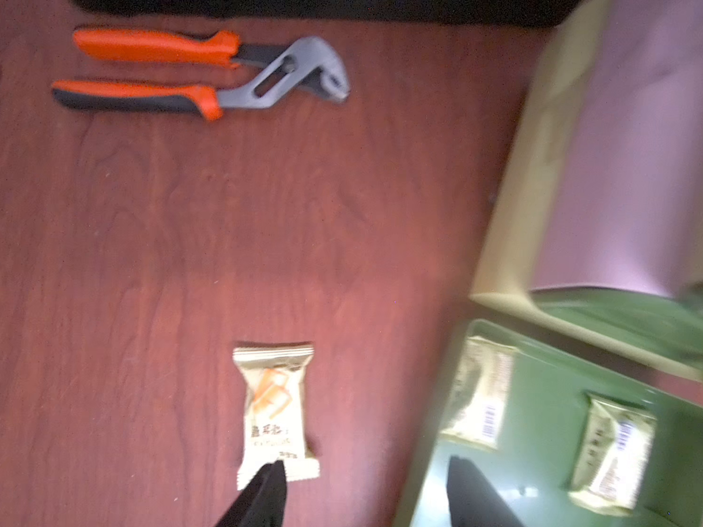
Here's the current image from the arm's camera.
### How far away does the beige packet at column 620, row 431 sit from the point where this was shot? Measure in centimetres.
24.8

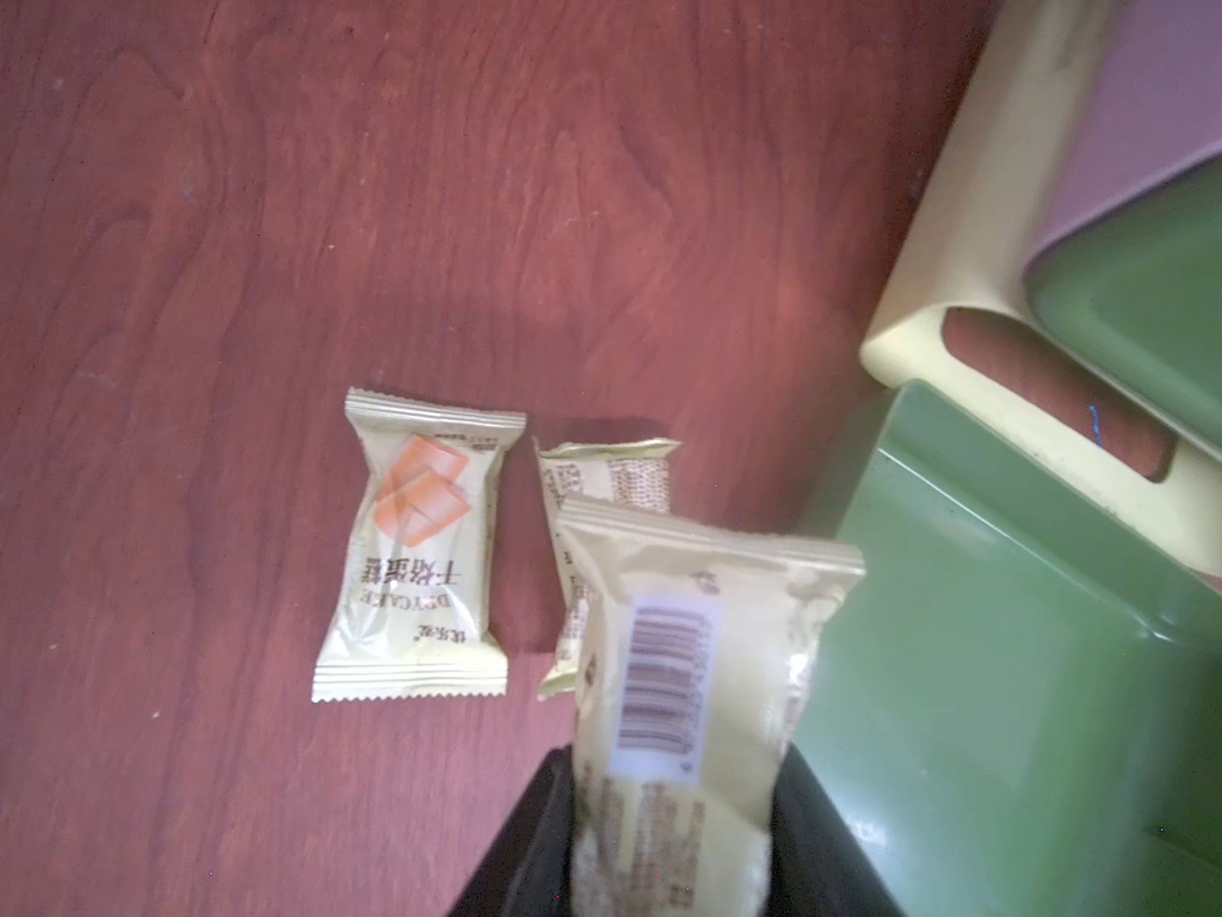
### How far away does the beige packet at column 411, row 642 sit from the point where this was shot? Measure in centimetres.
16.0

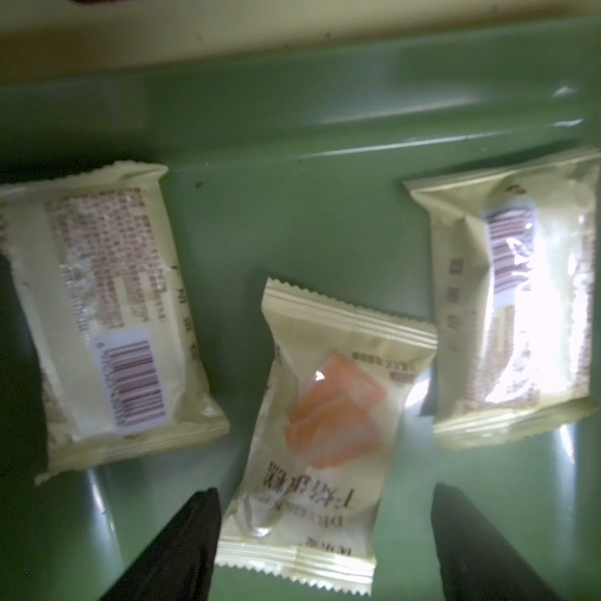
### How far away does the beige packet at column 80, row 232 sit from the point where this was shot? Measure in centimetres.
9.1

